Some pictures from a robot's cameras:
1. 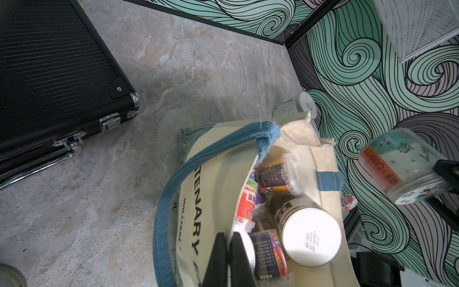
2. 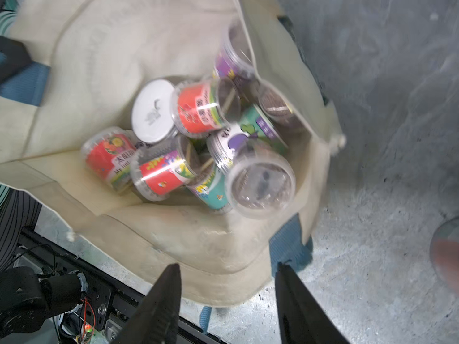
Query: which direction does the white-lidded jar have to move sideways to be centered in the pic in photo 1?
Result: Left
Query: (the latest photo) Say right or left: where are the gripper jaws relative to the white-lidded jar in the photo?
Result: Right
